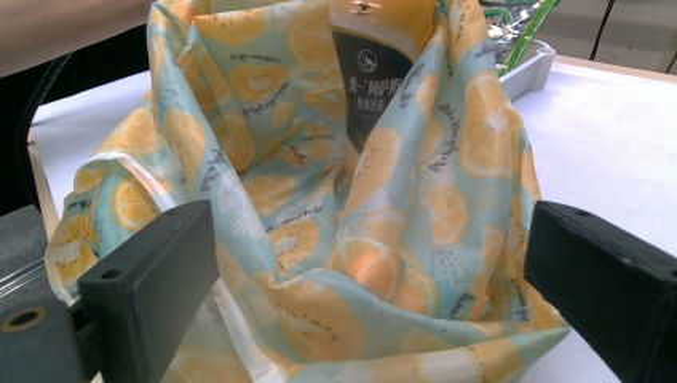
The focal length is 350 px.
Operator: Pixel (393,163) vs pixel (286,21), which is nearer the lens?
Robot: pixel (393,163)
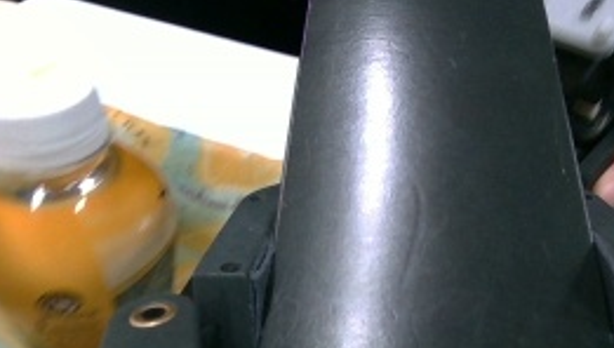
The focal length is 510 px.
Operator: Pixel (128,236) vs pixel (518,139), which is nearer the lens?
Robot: pixel (518,139)
